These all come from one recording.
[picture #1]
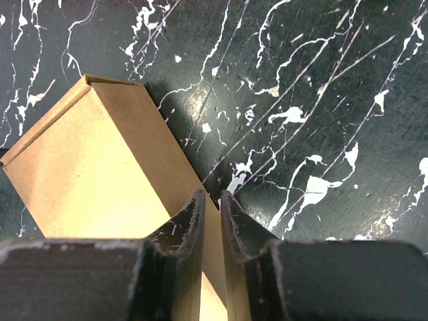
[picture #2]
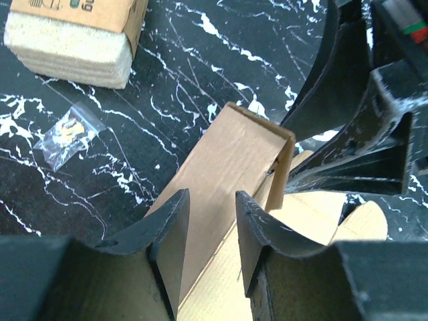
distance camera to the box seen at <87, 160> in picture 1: 0.145 m
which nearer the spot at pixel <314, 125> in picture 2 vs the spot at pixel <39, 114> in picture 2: the spot at pixel <314, 125> in picture 2
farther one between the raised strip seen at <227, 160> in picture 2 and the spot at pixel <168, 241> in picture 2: the raised strip seen at <227, 160> in picture 2
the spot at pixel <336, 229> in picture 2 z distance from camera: 0.265 m
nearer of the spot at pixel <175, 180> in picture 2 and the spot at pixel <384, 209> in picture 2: the spot at pixel <175, 180> in picture 2
